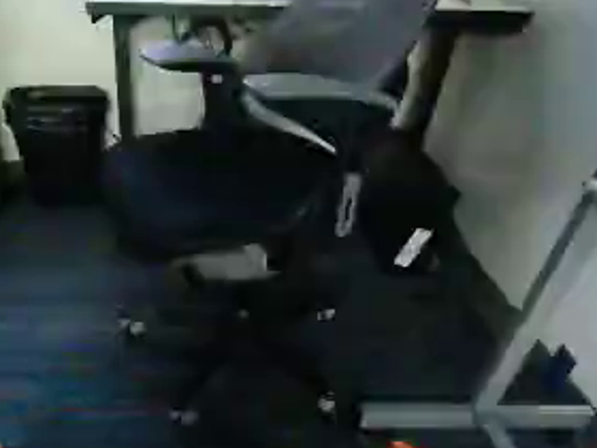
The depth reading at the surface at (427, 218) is 6 ft.
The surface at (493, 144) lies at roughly 6 ft from the camera.
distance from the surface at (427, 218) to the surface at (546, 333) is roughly 2 ft
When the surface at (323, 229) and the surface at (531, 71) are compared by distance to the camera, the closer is the surface at (323, 229).
